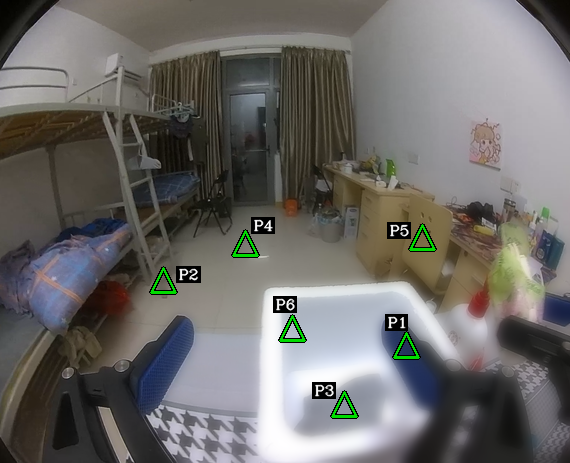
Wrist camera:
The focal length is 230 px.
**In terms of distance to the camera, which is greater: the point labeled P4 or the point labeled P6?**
The point labeled P4

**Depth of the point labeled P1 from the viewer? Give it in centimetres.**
7.8 cm

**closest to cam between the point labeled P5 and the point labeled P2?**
The point labeled P5

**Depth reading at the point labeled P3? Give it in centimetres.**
21.5 cm

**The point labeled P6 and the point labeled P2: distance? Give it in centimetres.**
193.6 cm

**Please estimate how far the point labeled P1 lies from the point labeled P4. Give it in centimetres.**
248.0 cm

